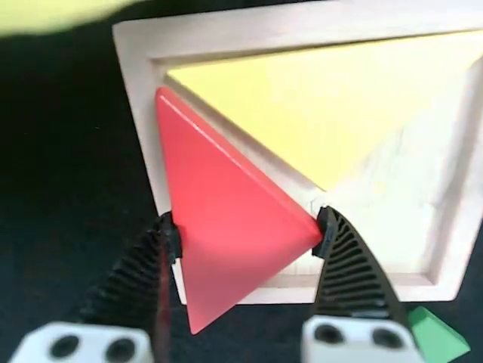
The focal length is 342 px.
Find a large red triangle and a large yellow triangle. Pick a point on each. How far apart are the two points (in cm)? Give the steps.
Large red triangle: pixel (219, 190), depth: about 11.2 cm
Large yellow triangle: pixel (324, 99), depth: about 11.6 cm
Offset across the image: about 4.6 cm
Depth offset = 11.6 - 11.2 = 0.4 cm
Total distance = sqrt(offset across the image^2 + depth offset^2) = sqrt(4.6^2 + 0.4^2) = 4.6 cm
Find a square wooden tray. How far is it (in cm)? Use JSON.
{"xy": [136, 91], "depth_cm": 11.8}
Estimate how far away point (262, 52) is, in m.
0.113
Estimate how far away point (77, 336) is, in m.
0.074
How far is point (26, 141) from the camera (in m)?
0.131
